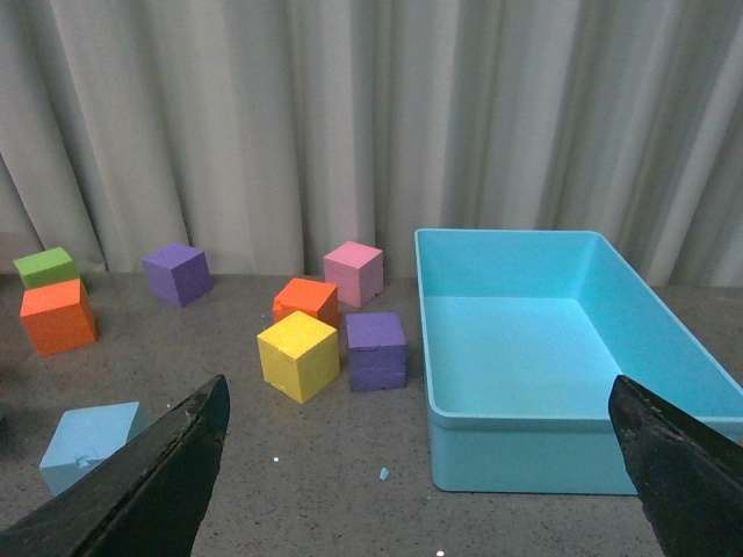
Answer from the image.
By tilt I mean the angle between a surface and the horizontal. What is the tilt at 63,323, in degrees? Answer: 87°
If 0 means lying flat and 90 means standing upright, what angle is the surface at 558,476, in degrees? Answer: 83°
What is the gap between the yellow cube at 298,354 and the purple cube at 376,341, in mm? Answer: 10 mm
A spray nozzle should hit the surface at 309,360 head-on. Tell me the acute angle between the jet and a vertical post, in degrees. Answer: 89°
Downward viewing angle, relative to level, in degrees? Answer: 29°
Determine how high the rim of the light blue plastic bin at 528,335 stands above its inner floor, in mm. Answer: 96 mm
